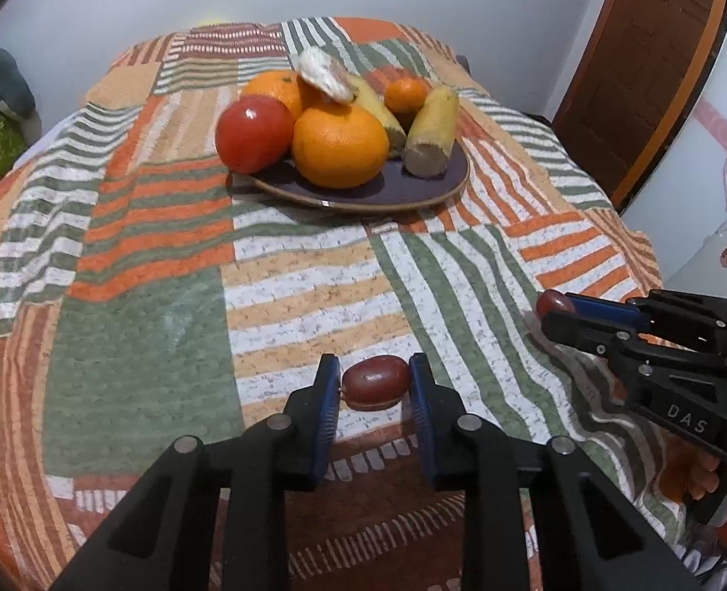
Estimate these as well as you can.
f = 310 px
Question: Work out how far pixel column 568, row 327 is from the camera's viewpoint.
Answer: 136 mm

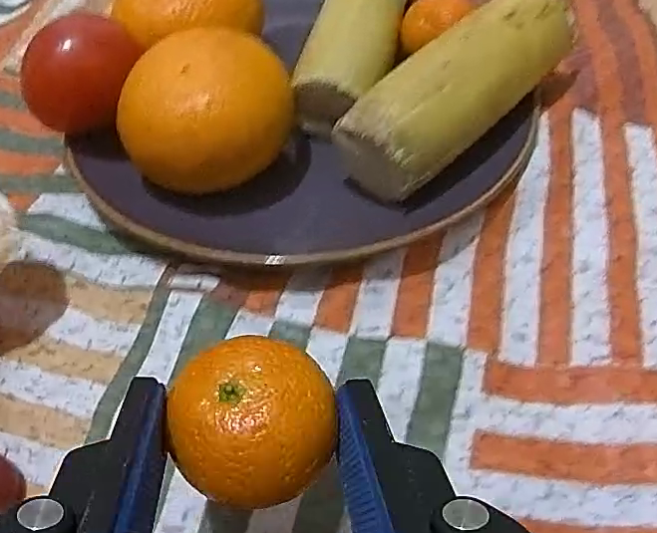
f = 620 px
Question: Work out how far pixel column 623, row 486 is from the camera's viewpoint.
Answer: 154 mm

